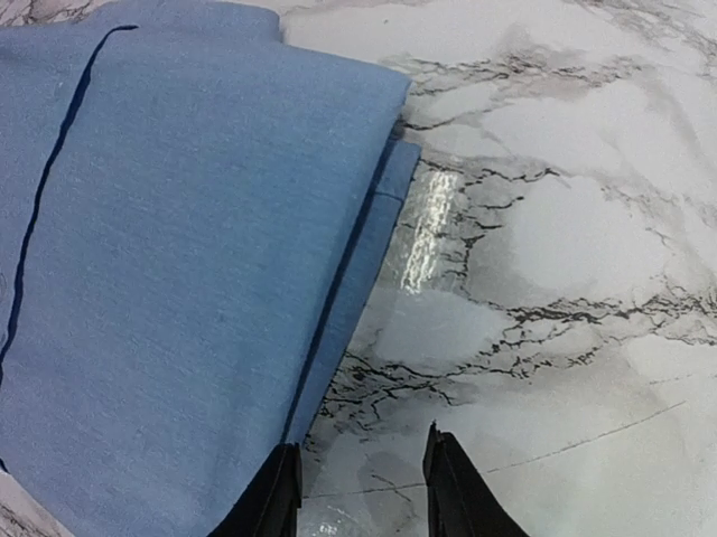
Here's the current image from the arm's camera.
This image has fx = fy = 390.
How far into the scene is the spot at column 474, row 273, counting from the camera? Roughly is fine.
The spot at column 474, row 273 sits about 12 cm away.

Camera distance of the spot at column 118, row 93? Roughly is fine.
It's roughly 12 cm from the lens.

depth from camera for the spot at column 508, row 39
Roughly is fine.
Estimated at 13 cm.

